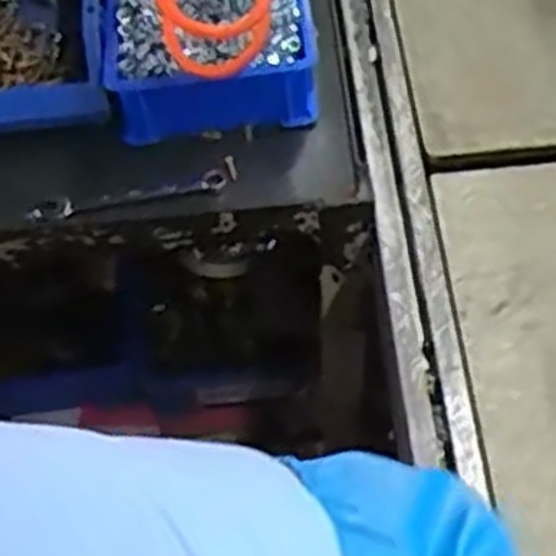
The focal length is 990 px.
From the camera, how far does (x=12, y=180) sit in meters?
0.695

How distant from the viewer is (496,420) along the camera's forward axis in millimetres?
597

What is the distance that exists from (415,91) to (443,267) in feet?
0.551

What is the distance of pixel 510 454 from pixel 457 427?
0.113ft

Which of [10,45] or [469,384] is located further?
[10,45]

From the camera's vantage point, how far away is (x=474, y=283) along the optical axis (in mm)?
648

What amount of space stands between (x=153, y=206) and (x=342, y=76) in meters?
0.180

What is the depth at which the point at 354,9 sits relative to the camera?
802 millimetres

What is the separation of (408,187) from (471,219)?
0.049 meters

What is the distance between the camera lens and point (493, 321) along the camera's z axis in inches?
24.99

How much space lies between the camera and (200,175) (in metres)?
0.696

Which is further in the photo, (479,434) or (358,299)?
(358,299)

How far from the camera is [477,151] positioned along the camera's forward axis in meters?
0.709

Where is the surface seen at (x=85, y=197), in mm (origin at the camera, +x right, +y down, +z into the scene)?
(-137, -57, 695)

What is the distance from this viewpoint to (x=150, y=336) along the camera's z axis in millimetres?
1131

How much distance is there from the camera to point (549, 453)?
58.3 cm

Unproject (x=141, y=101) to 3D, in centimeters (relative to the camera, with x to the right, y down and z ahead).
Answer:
(-9.5, -12.4, 68.2)

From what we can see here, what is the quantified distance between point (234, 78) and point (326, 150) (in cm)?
8.6

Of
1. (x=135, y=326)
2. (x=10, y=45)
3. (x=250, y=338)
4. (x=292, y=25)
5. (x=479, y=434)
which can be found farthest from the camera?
(x=135, y=326)

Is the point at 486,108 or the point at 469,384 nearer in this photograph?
the point at 469,384

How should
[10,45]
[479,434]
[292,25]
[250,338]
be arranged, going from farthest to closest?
[250,338] > [10,45] > [292,25] > [479,434]

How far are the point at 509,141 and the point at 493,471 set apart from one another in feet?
0.830

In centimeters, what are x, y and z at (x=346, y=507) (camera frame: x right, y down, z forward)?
(2.4, 8.0, 34.9)
